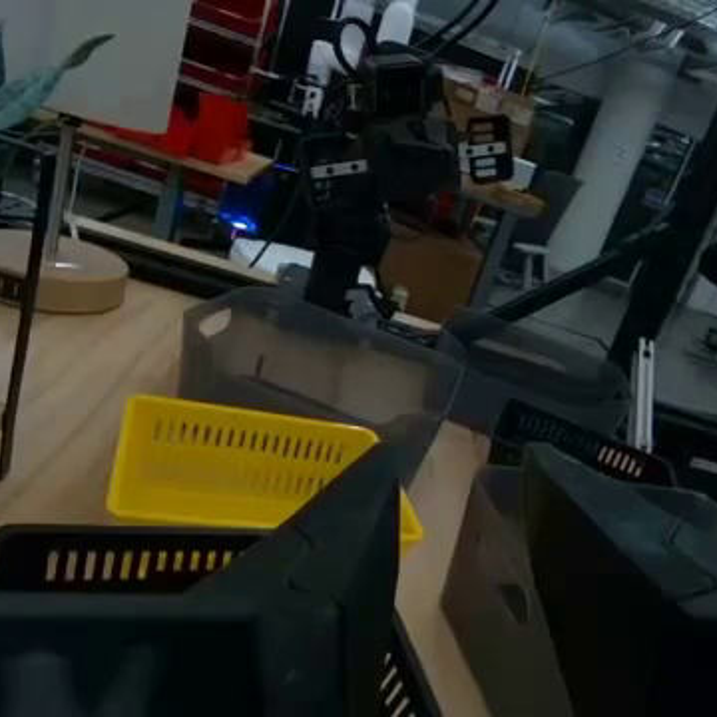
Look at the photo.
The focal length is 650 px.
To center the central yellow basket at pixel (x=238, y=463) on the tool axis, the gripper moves 0.119 metres to the left and 0.139 metres down.
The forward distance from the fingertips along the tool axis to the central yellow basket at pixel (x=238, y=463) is 0.260 metres.
